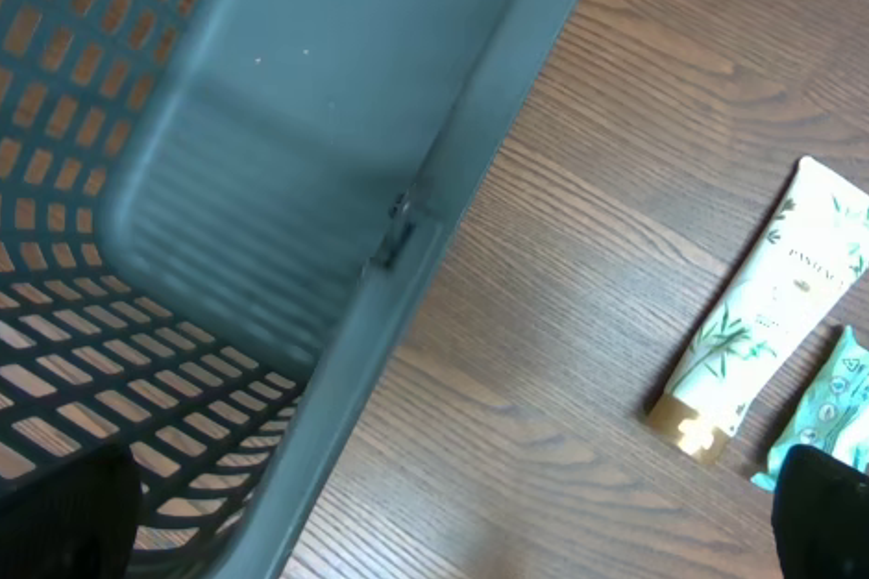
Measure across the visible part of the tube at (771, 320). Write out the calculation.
True span ≈ 21.2 cm
Edge pixels: (688, 454), (855, 188)
Apparent span = √((855 − 688)² + (454 − 188)²) = 314 px
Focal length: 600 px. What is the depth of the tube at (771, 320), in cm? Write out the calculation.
Distance = focal length × true span / apparent span = 600 × 21.2 / 314 = 40.5 cm
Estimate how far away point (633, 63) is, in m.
0.427
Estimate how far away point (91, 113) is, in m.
0.406
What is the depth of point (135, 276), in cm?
45.7
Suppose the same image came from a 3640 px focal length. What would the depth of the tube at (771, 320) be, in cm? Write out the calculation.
Distance = focal length × true span / apparent span = 3640 × 21.2 / 314 = 245.8 cm
